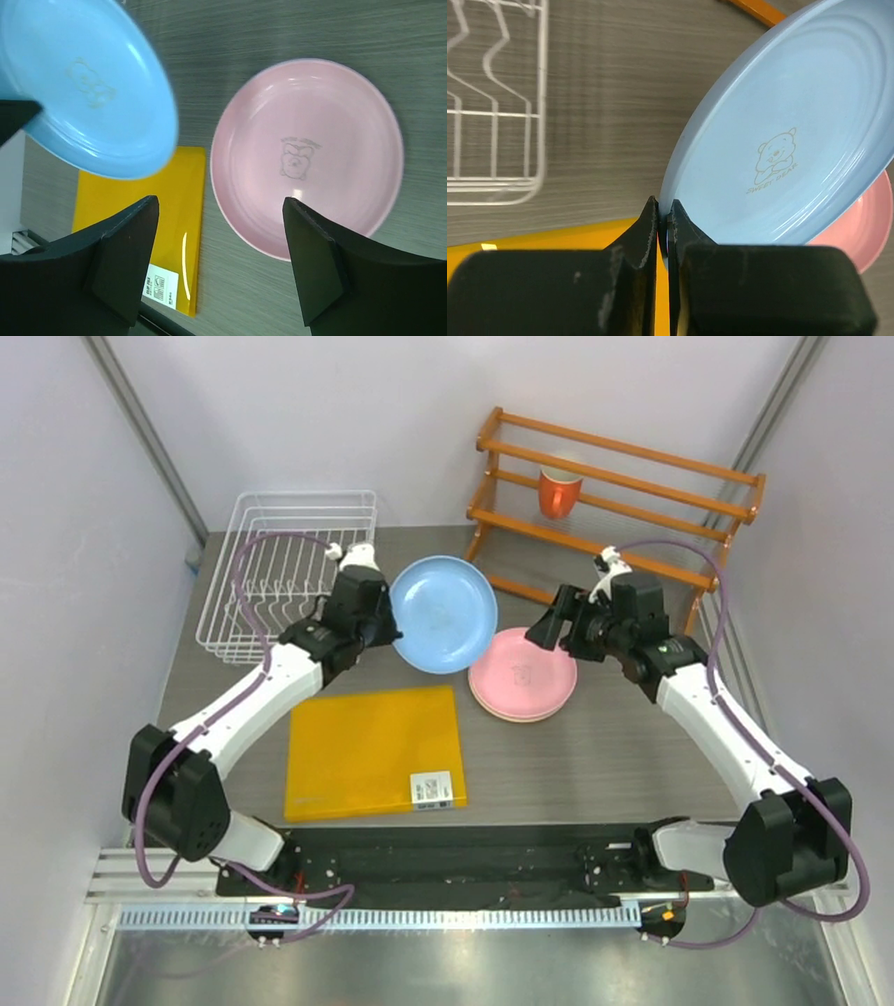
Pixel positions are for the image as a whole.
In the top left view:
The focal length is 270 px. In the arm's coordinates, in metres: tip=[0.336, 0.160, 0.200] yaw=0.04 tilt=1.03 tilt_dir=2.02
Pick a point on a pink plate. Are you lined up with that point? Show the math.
Pink plate: at (307, 157)
Spot straight below the gripper: (308, 189)
Error right in the picture ≈ 0.000 m
Error up in the picture ≈ 0.033 m
Picture right, in the arm's axes = (cos(yaw), sin(yaw)) = (cos(0.04), sin(0.04)) = (0.999, 0.040)
Picture up, in the arm's axes = (-sin(yaw), cos(yaw)) = (-0.040, 0.999)
Move = error right · picture right + error up · picture up = 0.000 · (0.999, 0.040) + 0.033 · (-0.040, 0.999) = (-0.001, 0.033) m
Target = tip + move = (0.336, 0.160) + (-0.001, 0.033) = (0.335, 0.193) m
Distance to move = √((-0.001)² + 0.033²) = 0.033 m
Lined up (within 0.02 m)? 0.033 ≥ 0.02, so no
